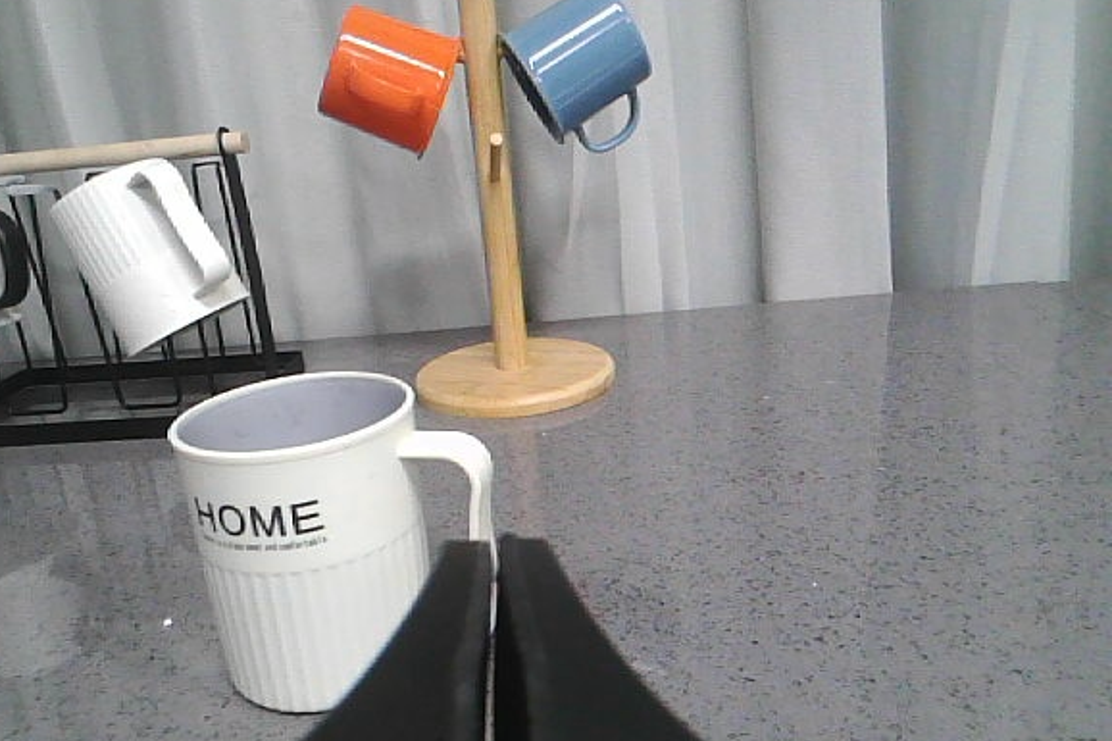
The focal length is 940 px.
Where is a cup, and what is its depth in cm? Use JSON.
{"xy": [314, 539], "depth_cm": 30.3}
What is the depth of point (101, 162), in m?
0.620
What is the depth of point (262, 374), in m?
0.707
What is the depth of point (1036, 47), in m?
0.674
